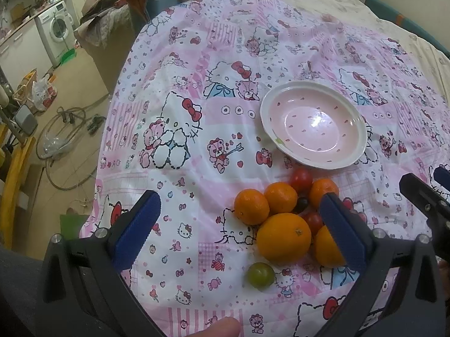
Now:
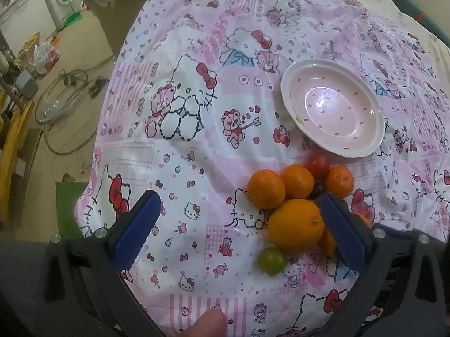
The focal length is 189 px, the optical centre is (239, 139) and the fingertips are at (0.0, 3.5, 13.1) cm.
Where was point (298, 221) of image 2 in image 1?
[284, 232]
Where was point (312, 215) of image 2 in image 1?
[296, 225]
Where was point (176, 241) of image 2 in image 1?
[172, 258]
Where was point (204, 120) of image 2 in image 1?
[191, 150]
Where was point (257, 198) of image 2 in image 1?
[243, 215]
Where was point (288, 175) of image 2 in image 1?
[270, 192]
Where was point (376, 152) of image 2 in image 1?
[361, 161]
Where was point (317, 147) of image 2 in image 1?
[298, 164]
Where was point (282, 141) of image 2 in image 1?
[265, 162]
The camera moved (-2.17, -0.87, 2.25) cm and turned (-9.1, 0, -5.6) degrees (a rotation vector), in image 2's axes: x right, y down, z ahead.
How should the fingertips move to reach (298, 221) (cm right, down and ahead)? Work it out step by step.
Match in image 1: (284, 232)
Lens distortion: too large to triangulate
Depth ~ 16.8 cm
Right of the camera ~ 5.8 cm
Down from the camera ~ 8.1 cm
Offset = (right, down, depth) - fingertips = (5.8, 8.1, 16.8) - (0.0, 3.5, 13.1) = (5.8, 4.6, 3.7) cm
Between the fingers? no
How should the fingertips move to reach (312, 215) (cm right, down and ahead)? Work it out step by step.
Match in image 1: (296, 225)
Lens distortion: too large to triangulate
Depth ~ 17.2 cm
Right of the camera ~ 7.5 cm
Down from the camera ~ 7.8 cm
Offset = (right, down, depth) - fingertips = (7.5, 7.8, 17.2) - (0.0, 3.5, 13.1) = (7.5, 4.3, 4.1) cm
Between the fingers? no
